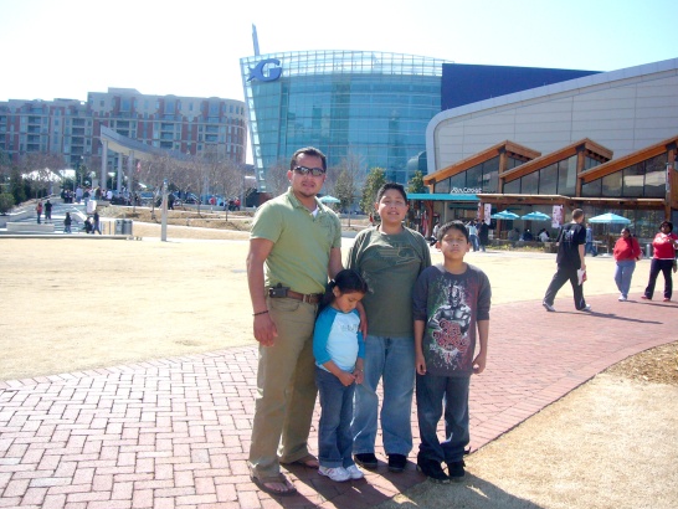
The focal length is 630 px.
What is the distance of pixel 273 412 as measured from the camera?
141 inches

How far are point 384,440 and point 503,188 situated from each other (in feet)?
124

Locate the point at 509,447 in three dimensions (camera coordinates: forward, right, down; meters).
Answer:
(4.39, 1.17, 1.32)

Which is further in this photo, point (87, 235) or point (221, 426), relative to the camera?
point (87, 235)

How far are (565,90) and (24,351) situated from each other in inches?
1882

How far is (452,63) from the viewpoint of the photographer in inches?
2728

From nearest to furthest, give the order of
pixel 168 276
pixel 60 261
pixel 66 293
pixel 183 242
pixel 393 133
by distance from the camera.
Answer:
pixel 66 293
pixel 168 276
pixel 60 261
pixel 183 242
pixel 393 133

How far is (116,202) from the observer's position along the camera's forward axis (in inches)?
2305

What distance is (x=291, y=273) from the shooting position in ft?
11.8

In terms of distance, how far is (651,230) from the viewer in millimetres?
34303

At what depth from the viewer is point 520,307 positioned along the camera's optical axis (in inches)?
438

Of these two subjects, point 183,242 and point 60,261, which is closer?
point 60,261

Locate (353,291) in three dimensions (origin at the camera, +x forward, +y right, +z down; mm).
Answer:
(3544, 80, 204)

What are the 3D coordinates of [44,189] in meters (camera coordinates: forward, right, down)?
(67.39, -31.51, -6.97)

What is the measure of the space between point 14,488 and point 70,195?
6196cm

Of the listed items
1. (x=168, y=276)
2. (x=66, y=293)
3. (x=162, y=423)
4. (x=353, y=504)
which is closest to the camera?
(x=353, y=504)

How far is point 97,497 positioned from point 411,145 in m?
75.1

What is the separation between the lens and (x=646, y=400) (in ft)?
18.3

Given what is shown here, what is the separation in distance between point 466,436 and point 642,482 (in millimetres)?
1096

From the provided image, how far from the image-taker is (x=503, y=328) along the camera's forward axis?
8921mm

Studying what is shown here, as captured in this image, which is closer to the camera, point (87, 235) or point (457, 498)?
point (457, 498)

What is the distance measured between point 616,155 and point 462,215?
13.2 m

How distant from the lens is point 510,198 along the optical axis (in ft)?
125
